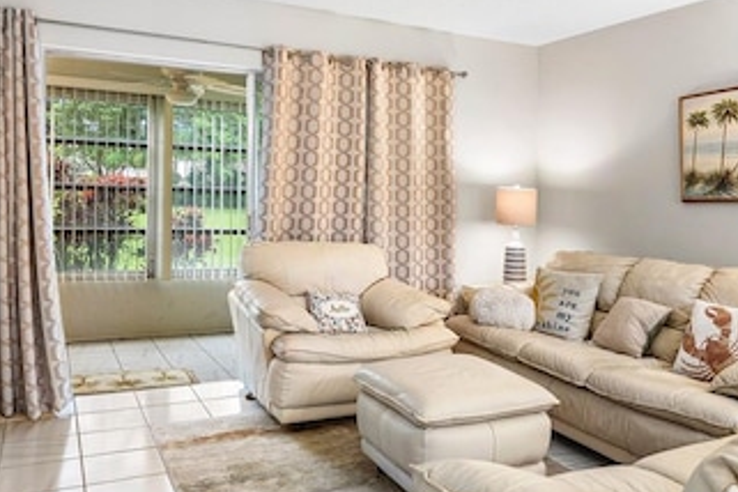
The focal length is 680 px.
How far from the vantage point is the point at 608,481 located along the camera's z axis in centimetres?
196

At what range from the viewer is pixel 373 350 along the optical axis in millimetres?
3830

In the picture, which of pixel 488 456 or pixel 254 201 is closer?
pixel 488 456

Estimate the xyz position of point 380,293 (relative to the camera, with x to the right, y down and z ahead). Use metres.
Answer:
(0.09, 0.28, 4.30)

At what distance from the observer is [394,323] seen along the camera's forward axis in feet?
13.3

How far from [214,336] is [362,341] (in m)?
2.73

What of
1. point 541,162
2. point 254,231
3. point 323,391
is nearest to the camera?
point 323,391

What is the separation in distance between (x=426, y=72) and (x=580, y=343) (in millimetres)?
2337

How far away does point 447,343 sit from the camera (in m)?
4.02

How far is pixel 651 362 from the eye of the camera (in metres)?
3.40

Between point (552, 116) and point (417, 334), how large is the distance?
240 cm

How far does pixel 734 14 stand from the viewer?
3784mm

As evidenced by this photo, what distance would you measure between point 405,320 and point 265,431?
95 cm

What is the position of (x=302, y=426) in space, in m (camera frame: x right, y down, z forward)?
(-0.34, 0.95, 3.83)

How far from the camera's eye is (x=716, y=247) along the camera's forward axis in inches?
157

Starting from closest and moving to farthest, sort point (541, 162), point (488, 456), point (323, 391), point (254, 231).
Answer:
point (488, 456), point (323, 391), point (254, 231), point (541, 162)

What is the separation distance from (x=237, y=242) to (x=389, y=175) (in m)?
2.12

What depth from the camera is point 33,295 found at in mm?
4023

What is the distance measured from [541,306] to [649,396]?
125 centimetres

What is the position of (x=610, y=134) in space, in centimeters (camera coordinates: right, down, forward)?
(177, -82, 476)

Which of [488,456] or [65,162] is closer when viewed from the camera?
[488,456]

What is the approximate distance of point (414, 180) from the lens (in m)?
5.00

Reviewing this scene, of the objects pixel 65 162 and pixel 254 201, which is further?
pixel 65 162
